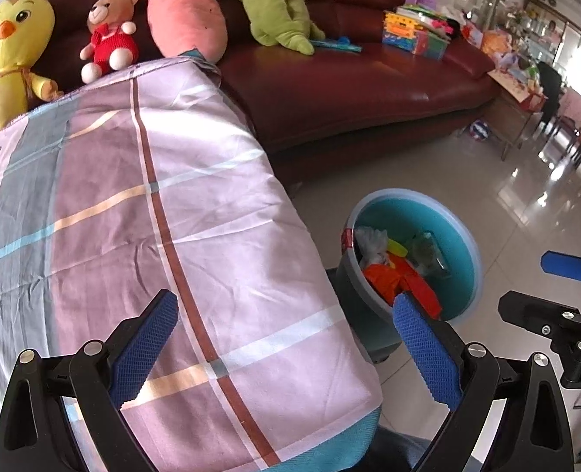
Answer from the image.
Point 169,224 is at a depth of 24.7 centimetres.
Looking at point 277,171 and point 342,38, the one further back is point 342,38.
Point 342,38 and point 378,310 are 124.2 centimetres apart.
